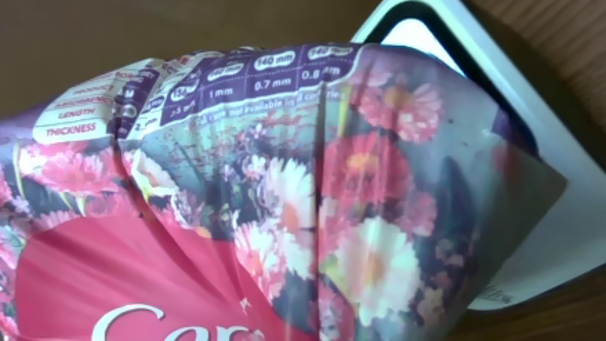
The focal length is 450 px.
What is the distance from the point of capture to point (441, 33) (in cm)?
16.0

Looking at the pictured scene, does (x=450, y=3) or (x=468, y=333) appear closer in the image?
(x=450, y=3)

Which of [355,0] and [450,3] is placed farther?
[355,0]

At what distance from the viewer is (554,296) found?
7.52 inches

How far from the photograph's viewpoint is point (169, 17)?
24.4 cm

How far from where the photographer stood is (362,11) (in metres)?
0.26

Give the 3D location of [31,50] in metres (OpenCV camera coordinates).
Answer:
(-0.145, -0.064, 0.248)

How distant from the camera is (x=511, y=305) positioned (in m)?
0.21

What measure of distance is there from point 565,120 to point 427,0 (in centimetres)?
6.5

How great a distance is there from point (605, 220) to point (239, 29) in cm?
20.2

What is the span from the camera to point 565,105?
0.17m

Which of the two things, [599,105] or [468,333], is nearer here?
[599,105]

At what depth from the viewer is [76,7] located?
0.23 metres

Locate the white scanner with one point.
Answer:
(570, 185)

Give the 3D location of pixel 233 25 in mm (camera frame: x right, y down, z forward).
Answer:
(-38, -80, 255)

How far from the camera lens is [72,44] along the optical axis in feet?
0.82

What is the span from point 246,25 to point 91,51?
0.09 meters

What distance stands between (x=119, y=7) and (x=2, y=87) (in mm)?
96
